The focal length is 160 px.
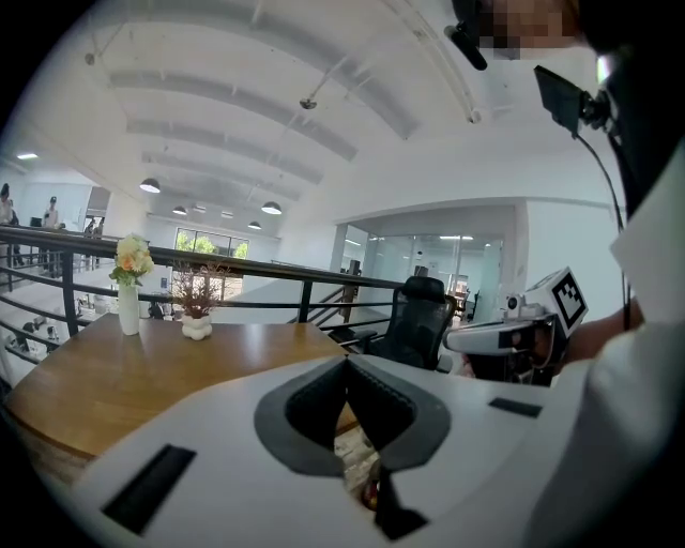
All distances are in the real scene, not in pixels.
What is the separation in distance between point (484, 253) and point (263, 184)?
663.5cm

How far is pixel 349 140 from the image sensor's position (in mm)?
2985

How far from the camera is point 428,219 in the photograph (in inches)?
128.64

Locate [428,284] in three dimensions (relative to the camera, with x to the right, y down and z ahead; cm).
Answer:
(66.2, 7.2, 117.9)

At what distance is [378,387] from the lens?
7.0 cm

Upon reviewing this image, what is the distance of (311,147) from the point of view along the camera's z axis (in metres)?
3.23

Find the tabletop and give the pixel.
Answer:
[138,375]

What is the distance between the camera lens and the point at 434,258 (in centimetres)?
378.5

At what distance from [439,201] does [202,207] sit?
6.89 metres

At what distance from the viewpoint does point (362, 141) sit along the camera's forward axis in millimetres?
2936

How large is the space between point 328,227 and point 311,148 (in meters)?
2.03

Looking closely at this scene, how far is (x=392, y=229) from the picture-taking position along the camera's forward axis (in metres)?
4.27

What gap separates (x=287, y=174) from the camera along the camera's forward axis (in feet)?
13.96

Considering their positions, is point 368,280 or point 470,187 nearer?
point 368,280

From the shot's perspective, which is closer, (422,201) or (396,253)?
(422,201)

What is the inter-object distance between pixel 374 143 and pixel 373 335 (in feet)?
12.36

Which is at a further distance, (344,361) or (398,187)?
(398,187)

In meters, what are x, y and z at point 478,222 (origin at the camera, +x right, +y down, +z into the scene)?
(2.746, -1.080, 2.639)
